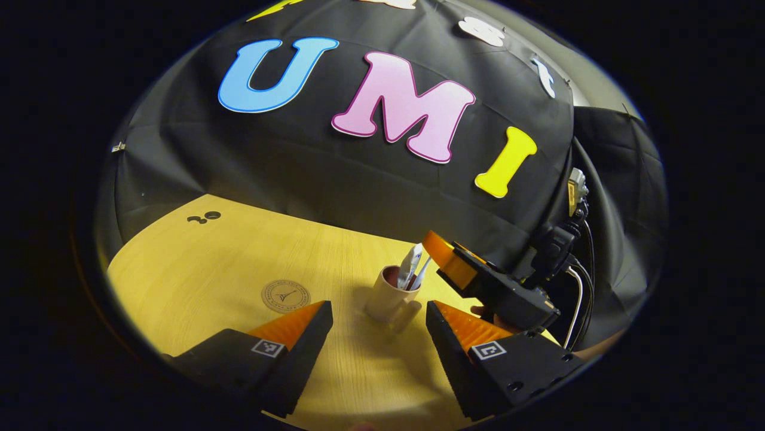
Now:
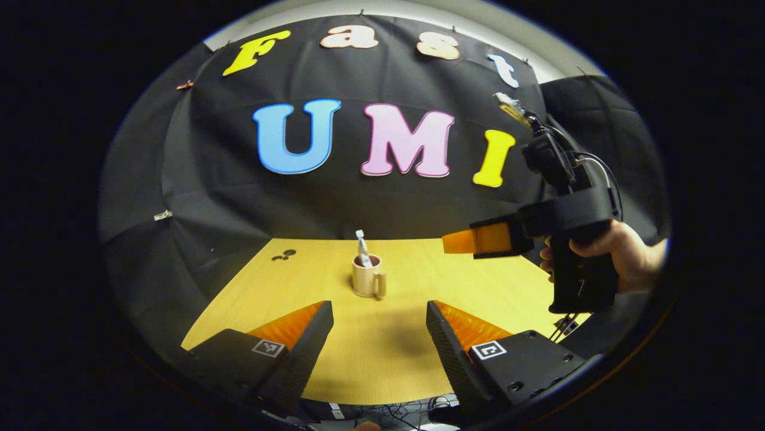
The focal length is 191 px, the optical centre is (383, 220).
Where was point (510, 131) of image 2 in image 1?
[534, 138]
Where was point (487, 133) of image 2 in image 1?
[510, 129]
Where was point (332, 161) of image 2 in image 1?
[299, 107]
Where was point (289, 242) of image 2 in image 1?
[220, 202]
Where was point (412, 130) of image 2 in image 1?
[419, 93]
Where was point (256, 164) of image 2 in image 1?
[214, 99]
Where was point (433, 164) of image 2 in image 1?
[432, 143]
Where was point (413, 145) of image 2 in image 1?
[413, 111]
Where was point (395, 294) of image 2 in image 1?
hidden
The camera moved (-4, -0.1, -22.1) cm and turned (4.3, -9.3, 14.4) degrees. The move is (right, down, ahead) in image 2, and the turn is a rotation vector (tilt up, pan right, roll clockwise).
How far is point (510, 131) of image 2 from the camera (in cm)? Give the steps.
In image 1: (534, 138)
Lens distortion: too large to triangulate
Depth by eye ≈ 67.6 cm
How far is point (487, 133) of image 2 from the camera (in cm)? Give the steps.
In image 1: (510, 129)
Lens distortion: too large to triangulate
Depth by eye ≈ 67.6 cm
